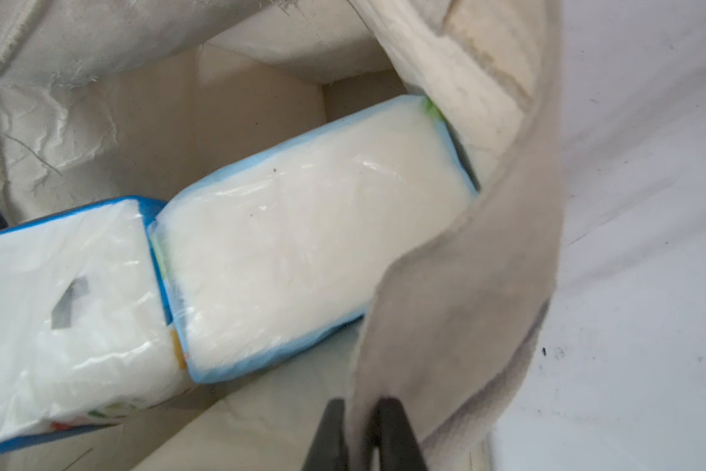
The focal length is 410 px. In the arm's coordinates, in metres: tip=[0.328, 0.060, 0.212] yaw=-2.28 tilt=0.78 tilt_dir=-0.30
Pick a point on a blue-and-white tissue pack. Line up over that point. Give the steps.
Blue-and-white tissue pack: at (280, 241)
Spot straight below the gripper: (364, 425)
Error right in the image ≈ -0.029 m
Error up in the image ≈ 0.042 m
Image right, in the arm's axes = (cos(yaw), sin(yaw)) = (cos(-2.28), sin(-2.28)) = (-0.651, -0.759)
Image up, in the arm's axes = (-sin(yaw), cos(yaw)) = (0.759, -0.651)
Move = error right × image right + error up × image up = -0.029 × (-0.651, -0.759) + 0.042 × (0.759, -0.651) = (0.051, -0.005) m
Goal = tip + move = (0.328, 0.060) + (0.051, -0.005) = (0.379, 0.055) m
Distance to move = √(0.051² + (-0.005)²) = 0.051 m
Lined up already (within 0.02 m)? 0.051 ≥ 0.02, so no
